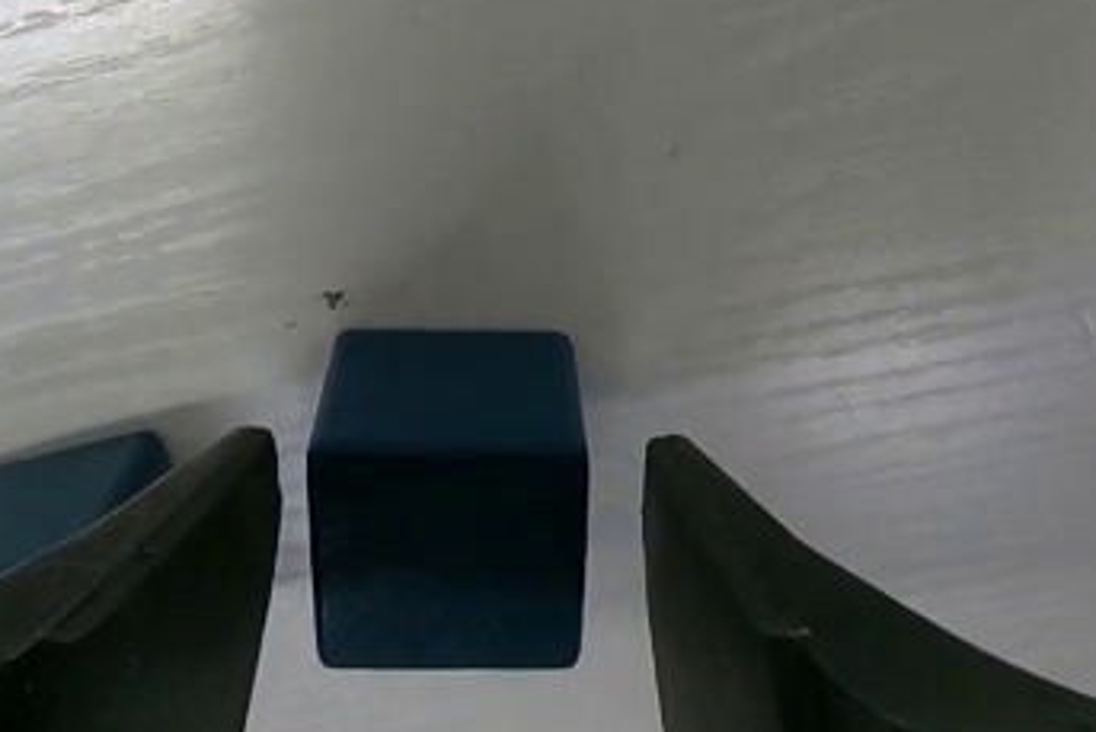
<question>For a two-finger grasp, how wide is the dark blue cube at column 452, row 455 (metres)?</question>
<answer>approximately 0.029 metres</answer>
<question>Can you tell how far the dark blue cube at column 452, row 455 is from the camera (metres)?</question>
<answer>approximately 0.132 metres</answer>
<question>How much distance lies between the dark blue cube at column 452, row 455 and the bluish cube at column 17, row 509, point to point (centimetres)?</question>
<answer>approximately 5.7 centimetres</answer>
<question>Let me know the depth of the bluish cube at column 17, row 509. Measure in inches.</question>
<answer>approximately 5.9 inches</answer>
